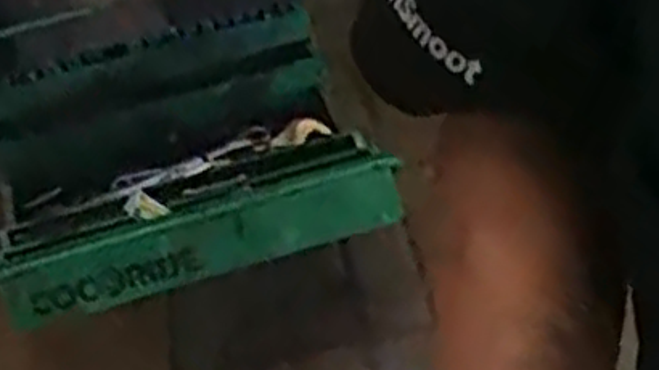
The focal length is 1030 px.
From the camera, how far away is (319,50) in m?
1.66

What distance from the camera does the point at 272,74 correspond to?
5.209ft

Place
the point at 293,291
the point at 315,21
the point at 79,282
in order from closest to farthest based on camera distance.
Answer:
1. the point at 79,282
2. the point at 293,291
3. the point at 315,21

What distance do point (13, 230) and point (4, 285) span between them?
0.339 ft

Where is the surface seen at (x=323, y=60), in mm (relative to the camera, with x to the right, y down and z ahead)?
(-9, -200, 1657)

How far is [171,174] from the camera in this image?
59.51 inches

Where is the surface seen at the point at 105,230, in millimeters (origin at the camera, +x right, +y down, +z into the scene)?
(-293, 60, 1338)

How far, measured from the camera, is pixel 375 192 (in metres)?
1.42

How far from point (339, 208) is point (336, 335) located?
0.20 m

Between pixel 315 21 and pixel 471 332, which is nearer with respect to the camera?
pixel 471 332

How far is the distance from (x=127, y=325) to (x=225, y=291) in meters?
0.14

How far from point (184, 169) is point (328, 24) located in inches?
14.34

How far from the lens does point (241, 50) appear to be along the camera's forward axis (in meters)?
1.56

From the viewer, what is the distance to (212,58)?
5.049 feet

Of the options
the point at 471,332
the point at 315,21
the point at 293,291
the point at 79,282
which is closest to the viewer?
the point at 471,332

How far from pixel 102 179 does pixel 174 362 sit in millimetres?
342

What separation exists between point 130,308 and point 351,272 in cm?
33.6

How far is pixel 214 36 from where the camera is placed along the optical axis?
5.036ft

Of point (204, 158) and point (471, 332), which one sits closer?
point (471, 332)

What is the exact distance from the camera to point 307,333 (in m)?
1.47

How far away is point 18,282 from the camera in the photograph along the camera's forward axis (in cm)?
131.7

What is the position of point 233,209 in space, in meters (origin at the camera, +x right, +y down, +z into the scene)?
(-0.124, 0.032, 1.333)

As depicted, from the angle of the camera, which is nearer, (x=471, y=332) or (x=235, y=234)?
(x=471, y=332)
